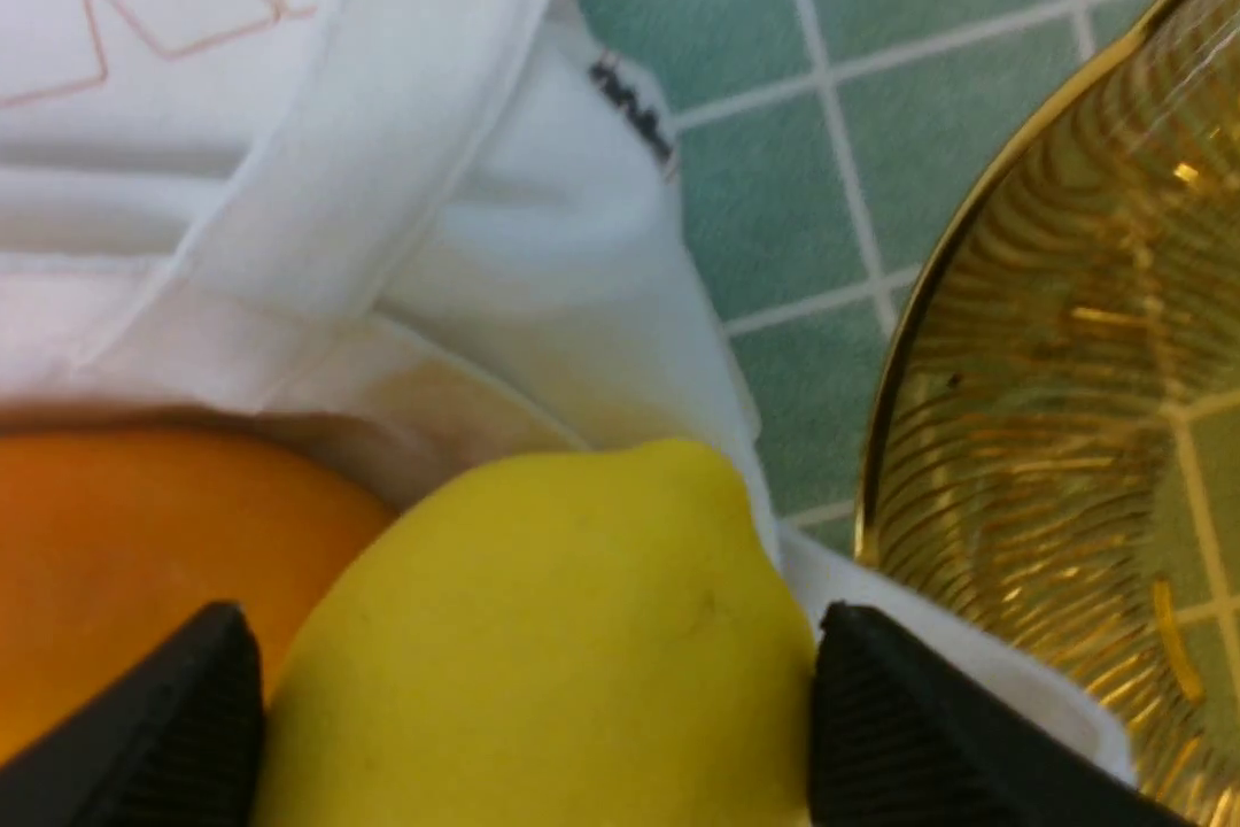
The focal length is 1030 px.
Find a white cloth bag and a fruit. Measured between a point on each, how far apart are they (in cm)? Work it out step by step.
White cloth bag: at (285, 214), depth ≈ 11.6 cm
Fruit: at (550, 673), depth ≈ 10.2 cm
Difference in the image plane ≈ 5.6 cm
Depth difference = 11.6 - 10.2 = 1.4 cm
Total distance = √(difference in the image plane² + depth difference²) = √(5.6² + 1.4²) = 5.8 cm
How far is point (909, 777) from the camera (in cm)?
9.3
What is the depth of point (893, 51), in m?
0.18
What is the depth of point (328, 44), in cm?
11.3
